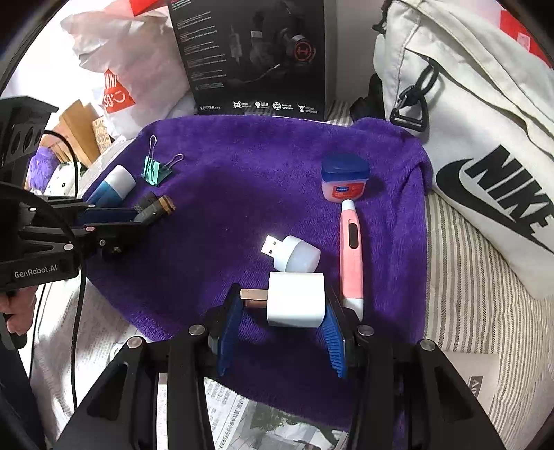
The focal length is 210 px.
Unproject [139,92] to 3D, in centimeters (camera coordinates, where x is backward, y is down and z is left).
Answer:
(-20.9, -21.3, 21.1)

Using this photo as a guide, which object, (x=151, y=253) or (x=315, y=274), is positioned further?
(x=151, y=253)

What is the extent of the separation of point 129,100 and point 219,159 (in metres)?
0.206

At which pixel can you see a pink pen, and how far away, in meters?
(351,256), 0.123 meters

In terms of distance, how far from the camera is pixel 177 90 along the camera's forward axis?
0.831 feet

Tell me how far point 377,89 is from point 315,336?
1.008 feet

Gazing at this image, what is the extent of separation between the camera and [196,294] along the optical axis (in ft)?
0.440

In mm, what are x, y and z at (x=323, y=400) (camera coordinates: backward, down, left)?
(-91, 92, -23)

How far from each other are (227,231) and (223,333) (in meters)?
0.096

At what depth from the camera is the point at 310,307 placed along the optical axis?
3.83 inches

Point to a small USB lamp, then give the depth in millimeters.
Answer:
[294,256], 120 millimeters

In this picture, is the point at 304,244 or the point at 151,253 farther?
the point at 151,253

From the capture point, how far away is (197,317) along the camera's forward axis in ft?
0.411

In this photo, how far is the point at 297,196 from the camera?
17.1 cm

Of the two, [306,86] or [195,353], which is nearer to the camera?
[195,353]

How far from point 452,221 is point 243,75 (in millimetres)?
298

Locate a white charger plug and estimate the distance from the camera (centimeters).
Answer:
(296,299), 10.0 centimeters

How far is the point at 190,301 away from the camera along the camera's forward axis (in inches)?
5.18

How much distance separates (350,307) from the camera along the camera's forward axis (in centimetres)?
10.6

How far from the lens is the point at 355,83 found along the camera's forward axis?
0.256 metres
